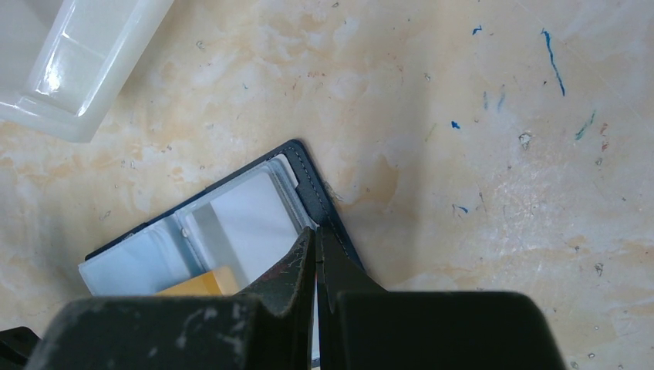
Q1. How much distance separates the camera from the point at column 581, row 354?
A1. 0.13 m.

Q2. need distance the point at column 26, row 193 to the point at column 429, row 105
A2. 0.26 m.

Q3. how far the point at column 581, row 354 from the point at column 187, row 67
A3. 0.22 m.

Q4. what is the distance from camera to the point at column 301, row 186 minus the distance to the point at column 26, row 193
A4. -0.06 m.

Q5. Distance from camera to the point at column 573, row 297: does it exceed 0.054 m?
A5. Yep.

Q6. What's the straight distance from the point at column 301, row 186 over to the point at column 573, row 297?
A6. 0.12 m.

